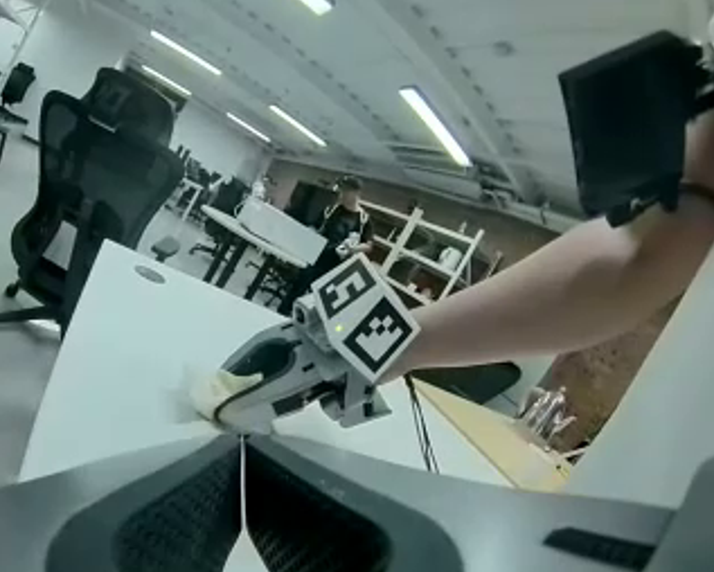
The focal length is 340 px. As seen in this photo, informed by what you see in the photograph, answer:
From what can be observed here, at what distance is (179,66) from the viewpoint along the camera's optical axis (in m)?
4.236

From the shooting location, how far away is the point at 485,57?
250.8cm

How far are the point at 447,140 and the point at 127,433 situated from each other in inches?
147.96

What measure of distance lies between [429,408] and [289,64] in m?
4.274

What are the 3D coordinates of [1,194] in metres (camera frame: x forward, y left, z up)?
(1.803, 2.957, 0.803)

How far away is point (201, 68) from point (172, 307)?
554.6 cm

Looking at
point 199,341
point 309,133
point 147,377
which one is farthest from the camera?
point 309,133

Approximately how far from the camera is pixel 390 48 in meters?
2.937

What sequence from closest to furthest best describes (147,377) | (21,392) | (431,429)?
(147,377)
(431,429)
(21,392)

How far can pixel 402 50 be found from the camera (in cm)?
283.8

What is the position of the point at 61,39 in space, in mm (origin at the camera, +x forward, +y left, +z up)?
(3239, 4291, 4038)

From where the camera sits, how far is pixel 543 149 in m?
3.329

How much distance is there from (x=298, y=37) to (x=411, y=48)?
159.2cm

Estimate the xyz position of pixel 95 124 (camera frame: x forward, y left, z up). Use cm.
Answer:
(68.2, 67.8, 45.3)

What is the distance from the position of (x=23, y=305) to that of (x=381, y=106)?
4.399 m

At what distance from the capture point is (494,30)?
217.5cm

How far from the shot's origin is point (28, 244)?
0.797 m

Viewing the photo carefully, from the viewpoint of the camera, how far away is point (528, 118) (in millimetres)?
2999

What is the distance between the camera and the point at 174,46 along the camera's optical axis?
3.911 metres

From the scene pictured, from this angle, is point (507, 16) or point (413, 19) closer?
point (507, 16)

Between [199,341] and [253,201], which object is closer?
[199,341]

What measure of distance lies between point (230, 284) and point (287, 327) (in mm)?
3515

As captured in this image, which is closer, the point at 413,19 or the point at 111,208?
the point at 111,208
